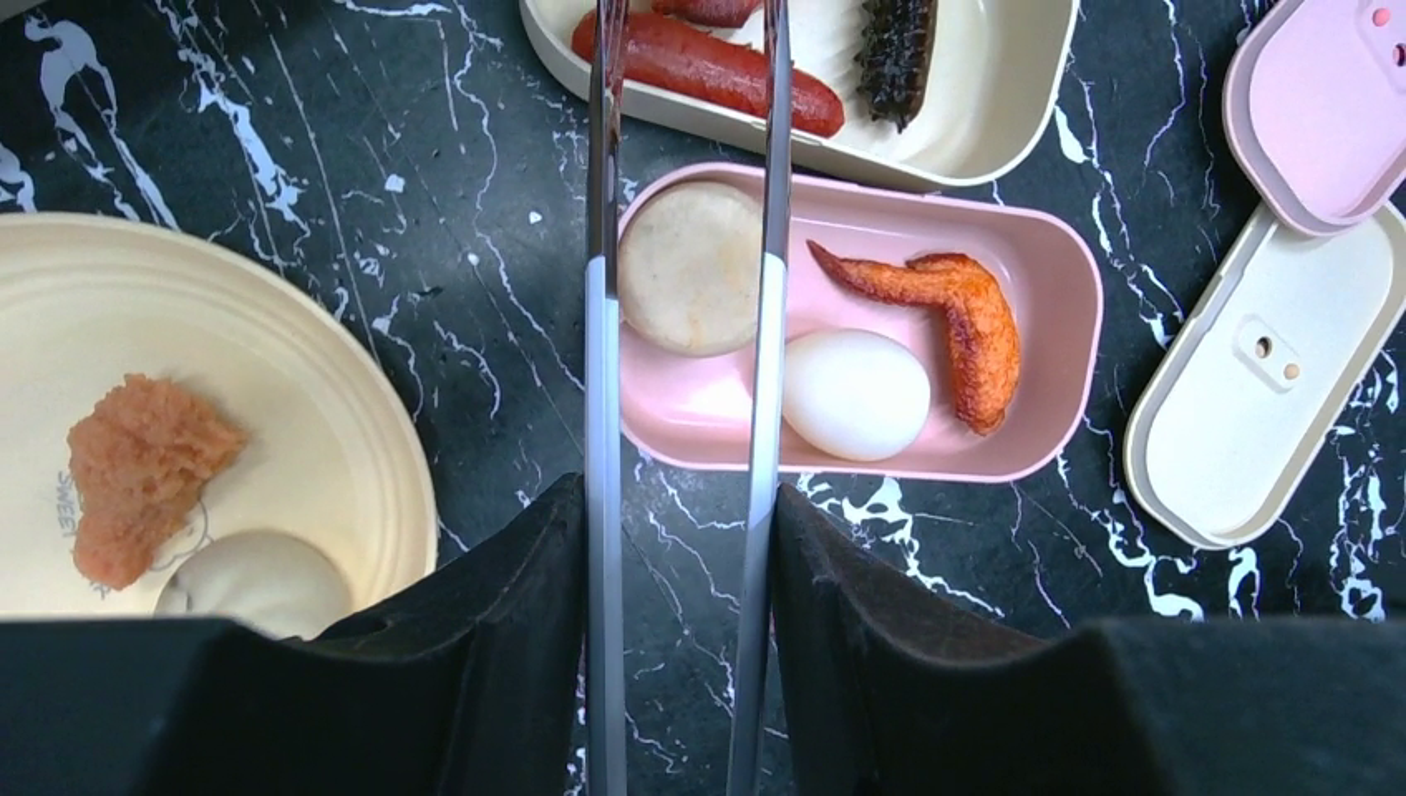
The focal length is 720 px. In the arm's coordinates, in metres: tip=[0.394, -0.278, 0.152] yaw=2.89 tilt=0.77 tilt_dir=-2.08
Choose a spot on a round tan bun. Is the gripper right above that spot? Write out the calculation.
Round tan bun: pixel (690, 247)
Spot straight below the gripper: (615, 420)
Error right in the image ≈ 0.024 m
Error up in the image ≈ 0.057 m
Image right, in the arm's axes = (cos(yaw), sin(yaw)) = (cos(2.89), sin(2.89)) = (-0.969, 0.249)
Image up, in the arm's axes = (-sin(yaw), cos(yaw)) = (-0.249, -0.969)
Move = error right × image right + error up × image up = 0.024 × (-0.969, 0.249) + 0.057 × (-0.249, -0.969) = (-0.037, -0.049) m
Target = tip + move = (0.394, -0.278) + (-0.037, -0.049) = (0.357, -0.327) m
Length of the move = √((-0.037)² + (-0.049)²) = 0.061 m
Lined up (within 0.02 m)? 0.061 ≥ 0.02, so no
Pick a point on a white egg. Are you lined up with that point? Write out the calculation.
White egg: pixel (856, 390)
Spot straight below the gripper: (615, 420)
Error right in the image ≈ 0.082 m
Error up in the image ≈ 0.009 m
Image right, in the arm's axes = (cos(yaw), sin(yaw)) = (cos(2.89), sin(2.89)) = (-0.969, 0.249)
Image up, in the arm's axes = (-sin(yaw), cos(yaw)) = (-0.249, -0.969)
Move = error right × image right + error up × image up = 0.082 × (-0.969, 0.249) + 0.009 × (-0.249, -0.969) = (-0.082, 0.012) m
Target = tip + move = (0.394, -0.278) + (-0.082, 0.012) = (0.312, -0.266) m
Length of the move = √((-0.082)² + 0.012²) = 0.083 m
Lined up (within 0.02 m)? 0.083 ≥ 0.02, so no
